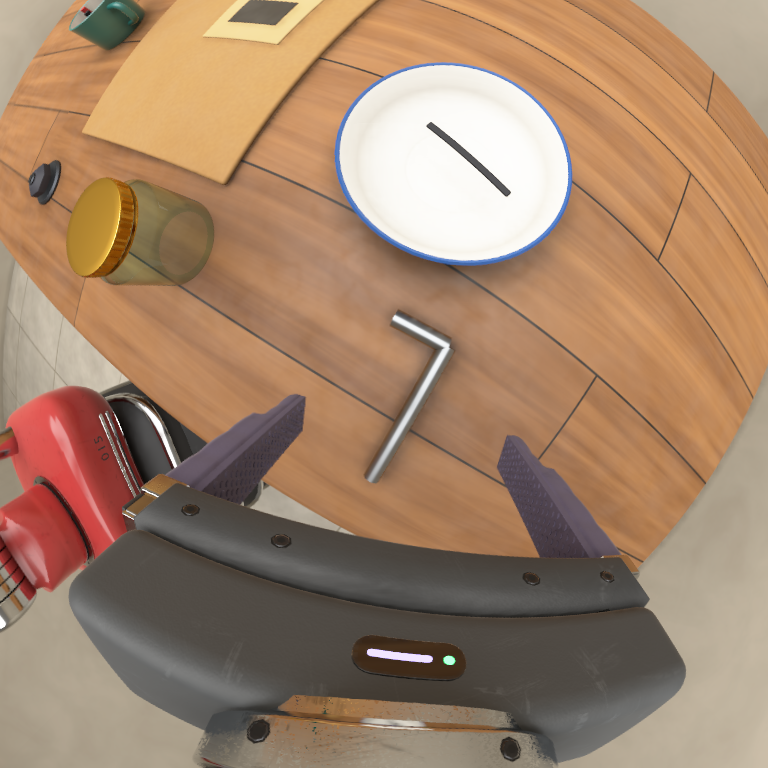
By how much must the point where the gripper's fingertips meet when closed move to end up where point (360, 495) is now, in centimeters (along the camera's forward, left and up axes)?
(11.3, 3.6, -8.0)

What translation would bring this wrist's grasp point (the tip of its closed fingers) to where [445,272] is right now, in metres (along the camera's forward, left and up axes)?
(0.058, -0.039, 0.124)

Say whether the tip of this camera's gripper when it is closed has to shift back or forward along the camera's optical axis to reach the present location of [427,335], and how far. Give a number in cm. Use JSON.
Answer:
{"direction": "forward", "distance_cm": 5.6}

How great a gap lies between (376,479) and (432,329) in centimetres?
14.3

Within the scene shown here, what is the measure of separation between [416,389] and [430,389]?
0.012 meters

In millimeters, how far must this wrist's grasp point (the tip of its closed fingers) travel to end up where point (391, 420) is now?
92

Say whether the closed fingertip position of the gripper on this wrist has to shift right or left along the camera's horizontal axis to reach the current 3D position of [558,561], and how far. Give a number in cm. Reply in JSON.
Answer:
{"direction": "right", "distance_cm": 3.3}

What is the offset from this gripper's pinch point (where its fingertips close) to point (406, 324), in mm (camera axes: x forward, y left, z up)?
(55, -5, 79)

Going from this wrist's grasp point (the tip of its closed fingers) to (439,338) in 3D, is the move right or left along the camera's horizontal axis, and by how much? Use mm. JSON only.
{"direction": "right", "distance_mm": 32}

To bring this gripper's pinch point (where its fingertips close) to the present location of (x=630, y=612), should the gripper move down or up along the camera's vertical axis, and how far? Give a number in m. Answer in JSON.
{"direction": "down", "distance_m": 0.022}

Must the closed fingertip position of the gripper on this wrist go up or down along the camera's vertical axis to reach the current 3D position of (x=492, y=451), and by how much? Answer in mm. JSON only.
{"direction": "down", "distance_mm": 32}

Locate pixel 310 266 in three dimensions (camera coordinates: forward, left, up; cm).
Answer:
(27.1, 6.4, 10.2)

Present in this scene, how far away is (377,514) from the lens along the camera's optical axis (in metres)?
0.322

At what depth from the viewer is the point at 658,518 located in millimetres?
301

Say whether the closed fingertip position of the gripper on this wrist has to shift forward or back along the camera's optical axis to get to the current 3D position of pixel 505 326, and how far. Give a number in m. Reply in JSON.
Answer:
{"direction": "forward", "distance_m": 0.064}

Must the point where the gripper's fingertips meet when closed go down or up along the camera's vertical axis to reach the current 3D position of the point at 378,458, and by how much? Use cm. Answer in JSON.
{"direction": "down", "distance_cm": 3.5}

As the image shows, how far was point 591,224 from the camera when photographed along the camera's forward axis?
0.239 m

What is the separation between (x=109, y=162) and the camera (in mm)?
253

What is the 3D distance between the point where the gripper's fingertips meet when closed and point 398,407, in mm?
89
